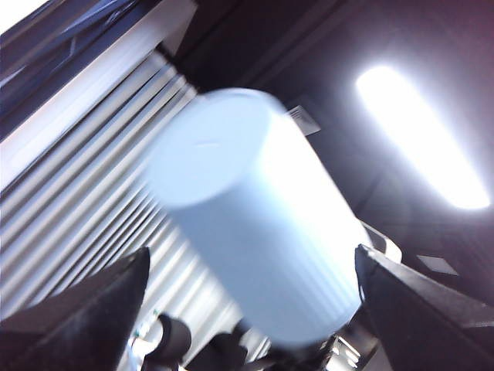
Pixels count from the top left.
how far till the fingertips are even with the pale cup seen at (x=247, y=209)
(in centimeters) Along the gripper's pointing direction, the pale cup seen at (x=247, y=209) lies ahead of the fingertips by 2.0 centimeters.
